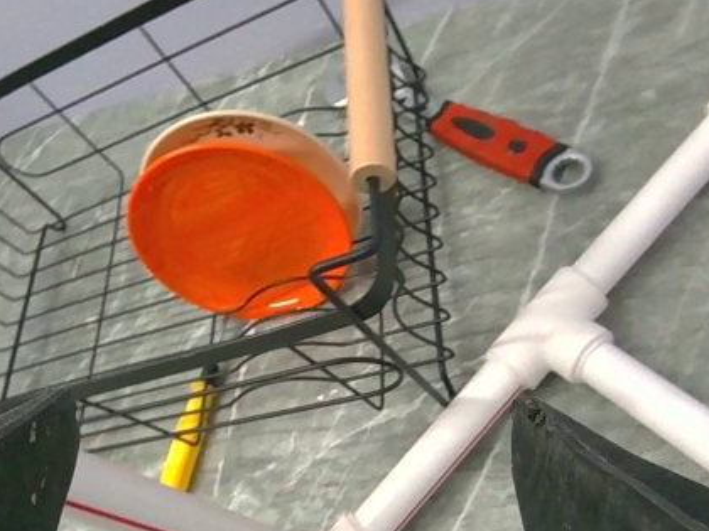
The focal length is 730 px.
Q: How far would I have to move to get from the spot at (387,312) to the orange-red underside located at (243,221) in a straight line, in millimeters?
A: About 114 millimeters.
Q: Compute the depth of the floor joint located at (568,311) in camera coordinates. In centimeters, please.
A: Estimated at 40.5 centimeters.
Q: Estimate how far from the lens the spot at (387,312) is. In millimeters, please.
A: Around 497 millimeters.
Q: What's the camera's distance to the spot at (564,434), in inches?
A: 4.6 inches.
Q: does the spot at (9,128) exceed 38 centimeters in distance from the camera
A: yep
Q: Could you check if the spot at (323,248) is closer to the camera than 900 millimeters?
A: yep
